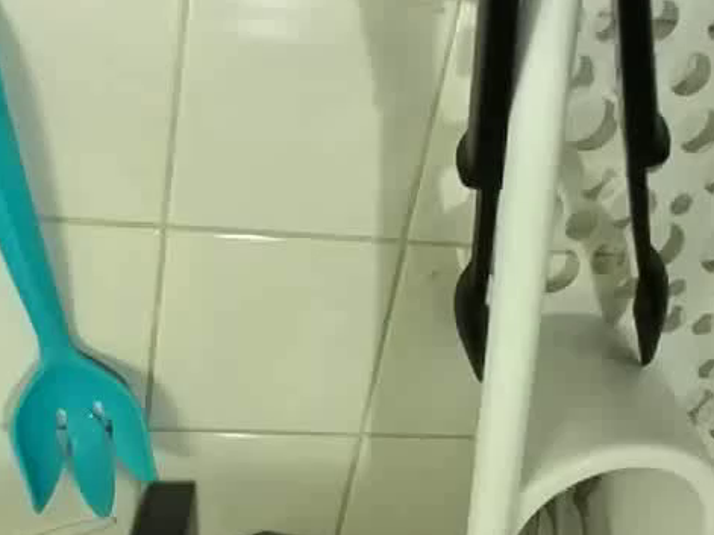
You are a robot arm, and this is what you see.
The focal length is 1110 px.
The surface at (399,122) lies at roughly 19.6 inches from the camera.
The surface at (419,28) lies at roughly 18.9 inches from the camera.
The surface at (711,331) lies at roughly 22.9 inches from the camera.
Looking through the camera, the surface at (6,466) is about 21.4 inches away.
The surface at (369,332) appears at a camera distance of 21.6 inches.
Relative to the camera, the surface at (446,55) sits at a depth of 19.2 inches.
